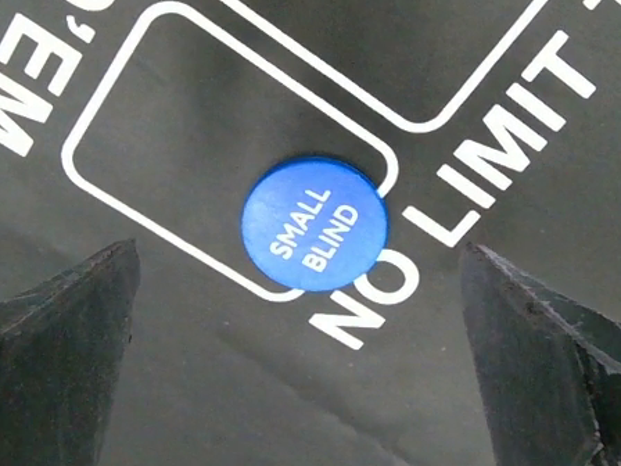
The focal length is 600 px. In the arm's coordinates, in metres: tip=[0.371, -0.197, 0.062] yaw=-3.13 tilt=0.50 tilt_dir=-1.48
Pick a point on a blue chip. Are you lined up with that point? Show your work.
Blue chip: pixel (315, 208)
Going straight down, the gripper lands at: (311, 184)
Offset right in the picture ~ 0.001 m
Offset up in the picture ~ -0.008 m
Picture right, in the arm's axes = (cos(yaw), sin(yaw)) = (cos(-3.13), sin(-3.13)) = (-1.000, -0.012)
Picture up, in the arm's axes = (-sin(yaw), cos(yaw)) = (0.012, -1.000)
Move = offset right * picture right + offset up * picture up = 0.001 * (-1.000, -0.012) + (-0.008) * (0.012, -1.000) = (-0.001, 0.008) m
New position = tip + move = (0.371, -0.197) + (-0.001, 0.008) = (0.370, -0.189) m
Length of the move = sqrt((-0.001)**2 + 0.008**2) = 0.008 m
Lined up (within 0.02 m)? 0.008 < 0.02, so yes
